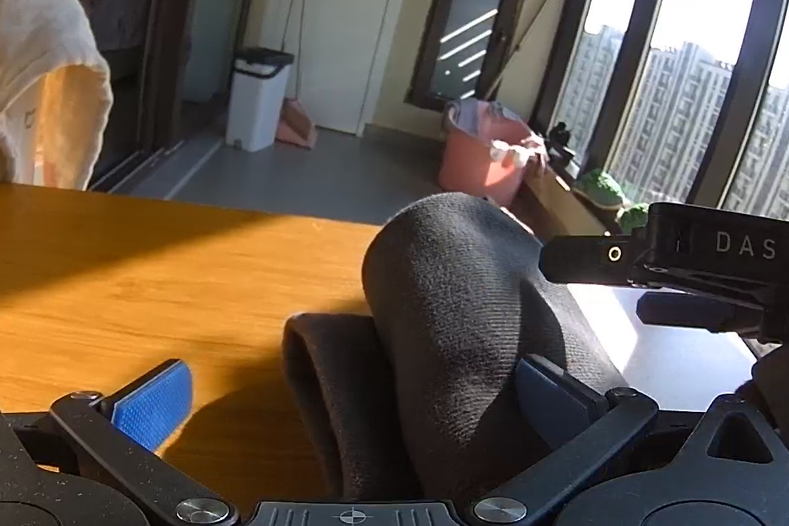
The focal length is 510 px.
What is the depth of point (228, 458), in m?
0.18
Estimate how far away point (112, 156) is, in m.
1.53
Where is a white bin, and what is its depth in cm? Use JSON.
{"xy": [260, 71], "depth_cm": 184.7}
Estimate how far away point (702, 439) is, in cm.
6.8
